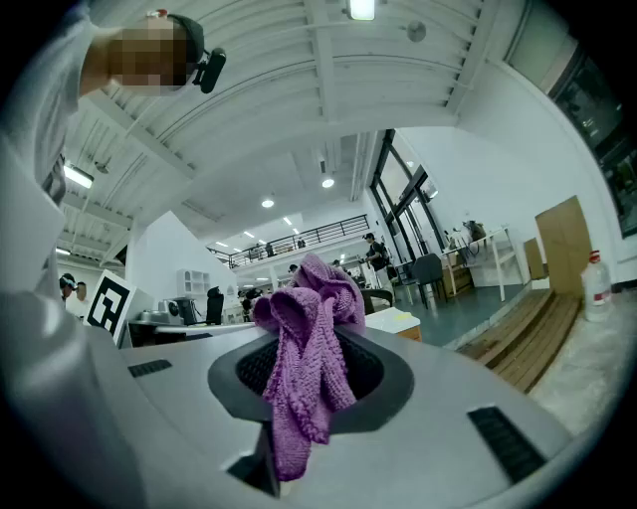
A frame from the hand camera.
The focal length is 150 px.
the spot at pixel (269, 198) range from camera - 641.2 cm
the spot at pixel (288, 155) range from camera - 469.0 cm
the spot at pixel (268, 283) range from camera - 670.2 cm
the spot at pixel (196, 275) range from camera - 354.9 cm
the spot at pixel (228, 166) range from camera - 150.0 cm
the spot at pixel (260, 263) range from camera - 667.8 cm
